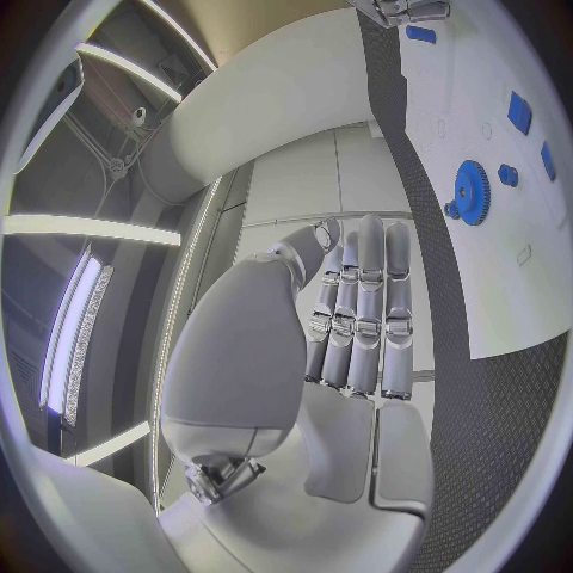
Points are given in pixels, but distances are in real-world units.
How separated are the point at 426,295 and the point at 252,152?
5.282ft

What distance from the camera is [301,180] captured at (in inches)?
48.29

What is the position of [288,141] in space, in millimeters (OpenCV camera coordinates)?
(-10, -1039, 1216)

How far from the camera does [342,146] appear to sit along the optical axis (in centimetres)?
119.3

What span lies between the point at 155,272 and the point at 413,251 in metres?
2.135

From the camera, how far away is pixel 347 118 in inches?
39.41

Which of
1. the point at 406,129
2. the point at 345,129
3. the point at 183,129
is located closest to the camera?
the point at 406,129

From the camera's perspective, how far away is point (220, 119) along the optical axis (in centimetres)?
92.6

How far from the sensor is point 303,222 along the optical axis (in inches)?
43.39

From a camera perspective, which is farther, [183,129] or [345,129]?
[345,129]

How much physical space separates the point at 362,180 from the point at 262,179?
2.941 feet

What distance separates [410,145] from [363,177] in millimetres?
974

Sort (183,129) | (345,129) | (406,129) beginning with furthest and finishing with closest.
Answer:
(345,129), (183,129), (406,129)

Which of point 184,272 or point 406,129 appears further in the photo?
point 184,272

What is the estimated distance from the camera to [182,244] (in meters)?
1.371

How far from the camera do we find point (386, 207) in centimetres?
94.2

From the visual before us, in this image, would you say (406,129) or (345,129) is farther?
(345,129)

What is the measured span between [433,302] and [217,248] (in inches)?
74.49

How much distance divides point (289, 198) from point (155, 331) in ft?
4.655

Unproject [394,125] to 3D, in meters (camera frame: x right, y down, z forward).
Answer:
(0.263, -0.325, 0.278)

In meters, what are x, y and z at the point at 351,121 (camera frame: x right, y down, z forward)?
(0.513, -1.106, 1.016)

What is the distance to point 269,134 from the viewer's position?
3.706 ft

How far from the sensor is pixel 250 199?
1368mm
